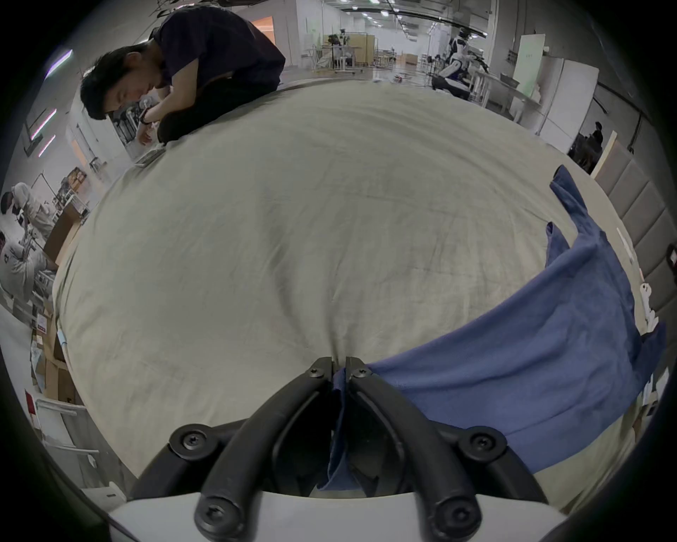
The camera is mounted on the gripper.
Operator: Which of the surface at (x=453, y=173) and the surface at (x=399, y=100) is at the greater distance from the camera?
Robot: The surface at (x=399, y=100)
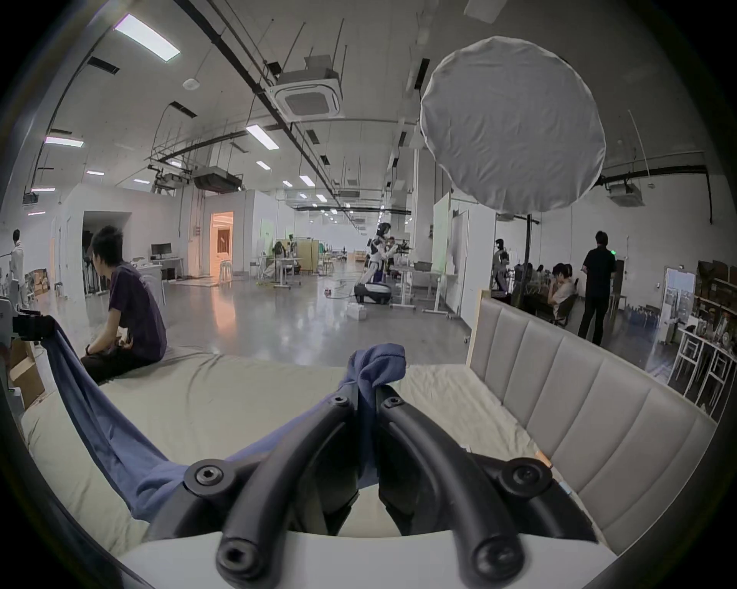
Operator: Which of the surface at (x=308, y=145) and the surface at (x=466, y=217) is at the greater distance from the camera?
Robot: The surface at (x=308, y=145)
